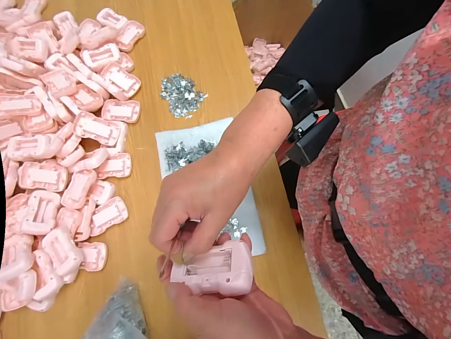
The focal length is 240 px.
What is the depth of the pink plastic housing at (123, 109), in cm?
58.0
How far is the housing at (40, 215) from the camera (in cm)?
47.8
